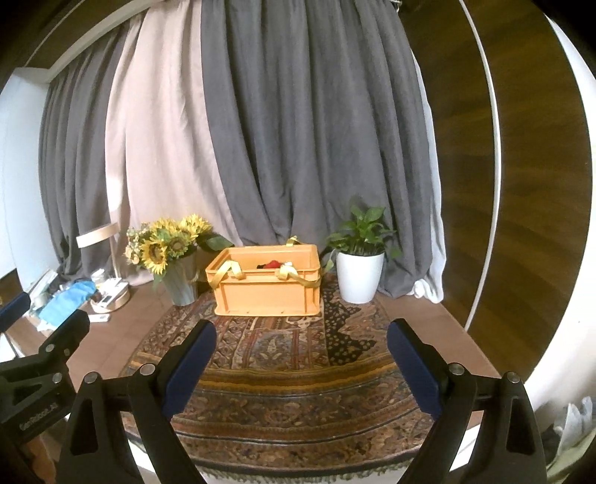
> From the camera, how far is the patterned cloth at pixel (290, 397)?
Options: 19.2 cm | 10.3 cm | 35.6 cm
35.6 cm
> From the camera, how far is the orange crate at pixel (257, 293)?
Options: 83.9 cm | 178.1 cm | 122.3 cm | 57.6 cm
57.6 cm
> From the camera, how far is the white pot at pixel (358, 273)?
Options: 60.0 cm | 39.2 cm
60.0 cm
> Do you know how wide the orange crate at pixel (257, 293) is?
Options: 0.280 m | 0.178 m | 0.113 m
0.280 m
